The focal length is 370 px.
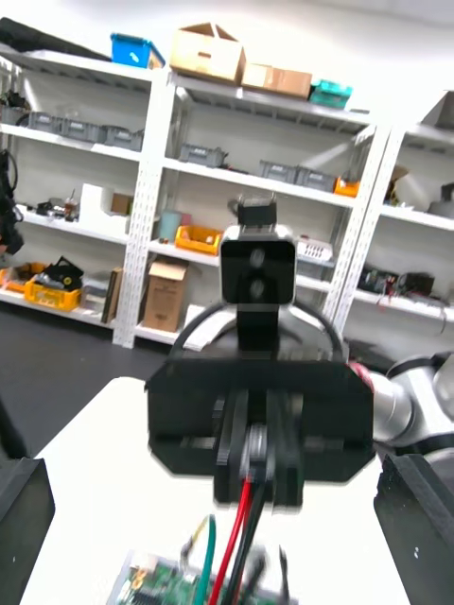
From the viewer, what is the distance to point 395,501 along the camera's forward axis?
96mm

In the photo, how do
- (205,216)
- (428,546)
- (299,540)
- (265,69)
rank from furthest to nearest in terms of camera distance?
1. (205,216)
2. (265,69)
3. (299,540)
4. (428,546)

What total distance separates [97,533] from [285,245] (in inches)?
23.15

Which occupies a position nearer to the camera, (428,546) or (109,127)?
(428,546)

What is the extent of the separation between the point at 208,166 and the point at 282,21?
3.591ft

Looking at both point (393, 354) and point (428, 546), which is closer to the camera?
point (428, 546)

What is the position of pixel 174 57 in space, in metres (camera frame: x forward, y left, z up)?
(2.152, 0.289, 1.432)

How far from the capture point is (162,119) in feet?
7.61

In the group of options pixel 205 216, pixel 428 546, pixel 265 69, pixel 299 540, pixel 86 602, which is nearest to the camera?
pixel 428 546

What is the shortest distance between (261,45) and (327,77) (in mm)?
489

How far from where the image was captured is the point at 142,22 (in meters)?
2.51

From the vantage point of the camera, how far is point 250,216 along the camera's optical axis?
212 millimetres

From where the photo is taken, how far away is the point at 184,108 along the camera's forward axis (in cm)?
256.9

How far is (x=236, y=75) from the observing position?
215.4 centimetres

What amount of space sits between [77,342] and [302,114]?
2.09 m

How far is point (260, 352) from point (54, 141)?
106.99 inches

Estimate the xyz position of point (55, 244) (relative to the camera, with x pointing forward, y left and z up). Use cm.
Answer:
(287.5, 131.0, 44.3)

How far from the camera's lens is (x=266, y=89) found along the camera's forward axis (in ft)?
7.05

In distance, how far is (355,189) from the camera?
2306 millimetres

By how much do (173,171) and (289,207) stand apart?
86.7 cm

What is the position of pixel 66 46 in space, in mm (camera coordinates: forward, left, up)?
(2354, 1008, 1636)

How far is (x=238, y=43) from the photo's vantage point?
2096mm

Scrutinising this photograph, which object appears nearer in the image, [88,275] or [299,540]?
[299,540]
